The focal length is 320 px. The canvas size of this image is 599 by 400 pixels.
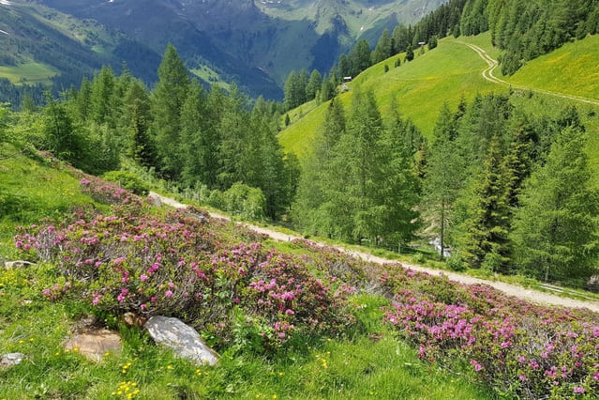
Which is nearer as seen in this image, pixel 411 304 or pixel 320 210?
pixel 411 304

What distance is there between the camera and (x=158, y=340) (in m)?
5.14

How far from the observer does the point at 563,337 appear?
20.2 ft

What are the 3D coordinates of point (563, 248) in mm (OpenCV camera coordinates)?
(22907, 4183, 27422)

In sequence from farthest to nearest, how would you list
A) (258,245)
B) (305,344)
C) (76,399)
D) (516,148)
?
(516,148)
(258,245)
(305,344)
(76,399)

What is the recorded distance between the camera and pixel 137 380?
4465mm

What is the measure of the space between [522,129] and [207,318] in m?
54.5

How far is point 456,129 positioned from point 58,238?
7343cm

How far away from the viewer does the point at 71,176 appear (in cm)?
1719

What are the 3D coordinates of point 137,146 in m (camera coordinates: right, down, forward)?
(-24.10, -8.01, 47.03)

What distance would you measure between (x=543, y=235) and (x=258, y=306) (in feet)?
108

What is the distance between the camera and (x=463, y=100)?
245 feet

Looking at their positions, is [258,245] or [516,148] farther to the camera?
[516,148]

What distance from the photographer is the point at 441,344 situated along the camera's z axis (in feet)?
21.9

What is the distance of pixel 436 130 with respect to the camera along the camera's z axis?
7344cm

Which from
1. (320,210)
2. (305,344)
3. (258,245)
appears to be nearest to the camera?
(305,344)

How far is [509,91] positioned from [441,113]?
555 inches

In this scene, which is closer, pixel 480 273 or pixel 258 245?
pixel 258 245

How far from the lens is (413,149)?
243 ft

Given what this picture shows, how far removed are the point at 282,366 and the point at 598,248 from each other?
35.1 metres

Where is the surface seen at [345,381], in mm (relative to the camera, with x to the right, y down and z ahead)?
(803, 3171, 5531)

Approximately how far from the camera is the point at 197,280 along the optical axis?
20.3ft

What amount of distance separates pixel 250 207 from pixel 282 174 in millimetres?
18251
